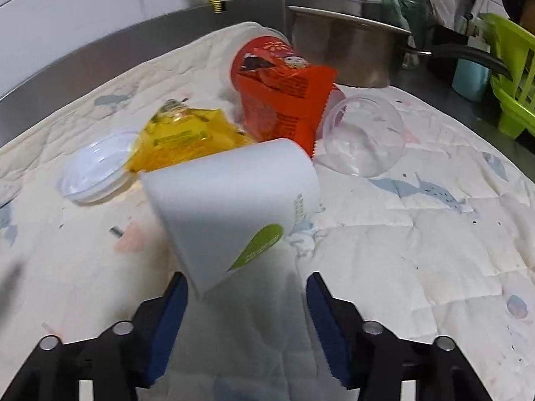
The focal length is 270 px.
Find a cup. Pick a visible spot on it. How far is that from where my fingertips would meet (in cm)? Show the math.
Where the fingertips would meet: pixel (246, 284), depth ≈ 12.9 cm
Cup: pixel (224, 206), depth ≈ 11.5 cm
Ahead = object depth - fingertip depth = 11.5 - 12.9 = -1.4 cm
Right of the fingertips ≈ -1.0 cm
Down from the fingertips ≈ -3.8 cm
Straight-line distance = √(ahead² + right² + down²) = √((-1.4)² + (-1.0)² + (-3.8)²) = 4.2 cm
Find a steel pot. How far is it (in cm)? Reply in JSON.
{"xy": [365, 49], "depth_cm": 26.6}
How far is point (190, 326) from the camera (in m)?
0.134
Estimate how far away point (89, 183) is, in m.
0.221
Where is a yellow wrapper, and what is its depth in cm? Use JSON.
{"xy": [179, 133], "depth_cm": 18.0}
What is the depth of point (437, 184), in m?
0.181
